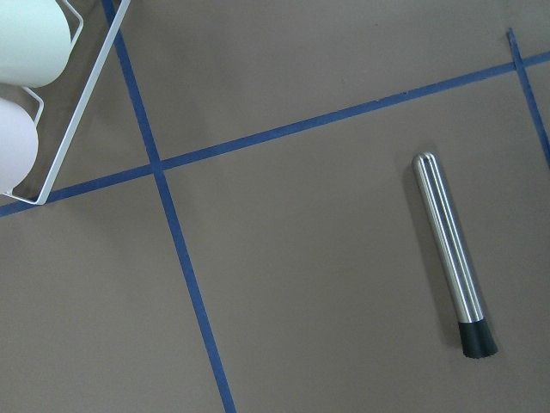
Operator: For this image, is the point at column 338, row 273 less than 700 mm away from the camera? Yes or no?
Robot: yes
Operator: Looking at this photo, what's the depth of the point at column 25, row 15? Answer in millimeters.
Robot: Looks like 261 mm.
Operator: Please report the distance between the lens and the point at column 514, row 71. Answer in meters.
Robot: 0.434 m from the camera.
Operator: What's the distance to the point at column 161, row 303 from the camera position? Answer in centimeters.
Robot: Around 38.7 cm.
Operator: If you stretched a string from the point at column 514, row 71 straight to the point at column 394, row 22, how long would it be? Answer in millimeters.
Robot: I'd say 143 mm.
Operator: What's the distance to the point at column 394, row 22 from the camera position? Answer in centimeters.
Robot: It's 42.3 cm away.
